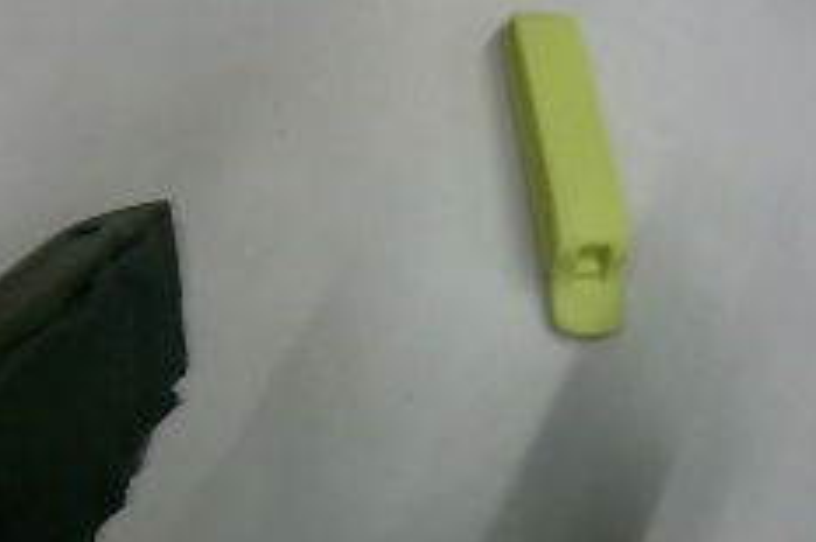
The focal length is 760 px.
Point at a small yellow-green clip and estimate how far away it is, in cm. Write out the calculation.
Pixel: (562, 124)
Endpoints: (544, 14), (601, 334)
Size in the image = √((601 − 544)² + (334 − 14)²) = 325 px
Real size ≈ 6.3 cm
Distance from the camera = focal length × real size ÷ size in the image = 760 × 6.3 ÷ 325 = 14.7 cm
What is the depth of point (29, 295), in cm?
7.1
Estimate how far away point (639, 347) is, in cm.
13.4
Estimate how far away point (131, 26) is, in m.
0.144
